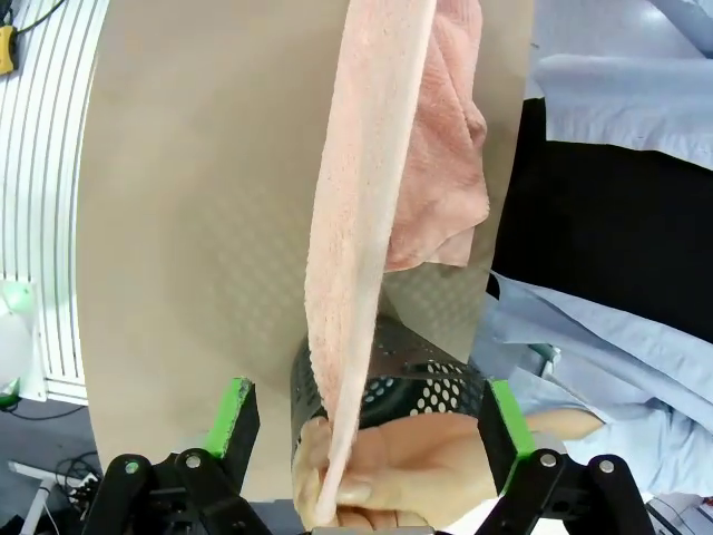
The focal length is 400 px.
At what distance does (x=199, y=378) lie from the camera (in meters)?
0.515

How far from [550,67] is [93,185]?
0.613 m

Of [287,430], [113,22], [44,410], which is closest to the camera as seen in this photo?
[113,22]

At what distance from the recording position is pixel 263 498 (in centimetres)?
60.0

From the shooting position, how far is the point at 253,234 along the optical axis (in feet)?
1.596

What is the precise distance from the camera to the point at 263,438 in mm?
567

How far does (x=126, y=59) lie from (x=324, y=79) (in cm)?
25.5

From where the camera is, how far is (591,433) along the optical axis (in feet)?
0.946

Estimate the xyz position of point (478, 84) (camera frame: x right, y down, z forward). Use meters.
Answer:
(0.168, -0.271, 0.508)

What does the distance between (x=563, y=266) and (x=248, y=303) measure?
40.7cm

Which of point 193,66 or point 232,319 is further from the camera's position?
point 232,319

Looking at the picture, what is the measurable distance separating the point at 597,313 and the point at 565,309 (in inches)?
1.72

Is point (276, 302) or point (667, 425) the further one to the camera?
point (276, 302)

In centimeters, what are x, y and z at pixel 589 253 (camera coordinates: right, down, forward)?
(28.1, -2.7, 43.6)

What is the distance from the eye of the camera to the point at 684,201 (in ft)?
1.087

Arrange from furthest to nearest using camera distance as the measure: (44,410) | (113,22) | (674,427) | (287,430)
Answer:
(44,410) → (287,430) → (113,22) → (674,427)

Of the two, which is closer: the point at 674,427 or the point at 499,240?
the point at 674,427

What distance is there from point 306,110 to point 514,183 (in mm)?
321

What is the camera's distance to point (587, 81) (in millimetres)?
423

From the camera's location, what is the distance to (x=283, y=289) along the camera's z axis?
51.4 centimetres

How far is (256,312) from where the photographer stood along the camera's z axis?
51.3 cm

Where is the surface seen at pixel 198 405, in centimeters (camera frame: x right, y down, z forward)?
(-23.1, 18.5, 52.5)

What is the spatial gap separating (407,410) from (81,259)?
0.507 metres
